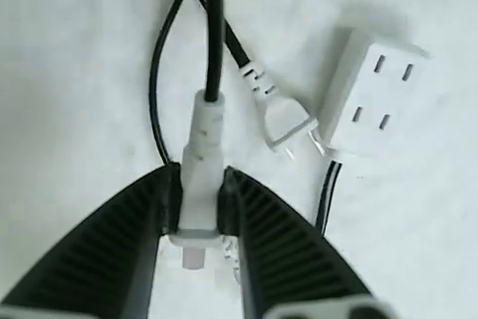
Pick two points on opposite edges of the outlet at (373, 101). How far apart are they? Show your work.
Real size ≈ 3.1 cm
Edges: (332, 83), (403, 114)
Apparent size = √((403 − 332)² + (114 − 83)²) = 77 px
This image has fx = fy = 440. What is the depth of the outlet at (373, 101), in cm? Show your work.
Distance from the camera = focal length × real size / apparent size = 440 × 3.1 / 77 = 17.7 cm
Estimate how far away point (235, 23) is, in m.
0.19
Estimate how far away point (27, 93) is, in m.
0.20
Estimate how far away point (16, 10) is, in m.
0.18
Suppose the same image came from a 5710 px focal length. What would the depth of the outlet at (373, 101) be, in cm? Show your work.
Distance from the camera = focal length × real size / apparent size = 5710 × 3.1 / 77 = 229.9 cm
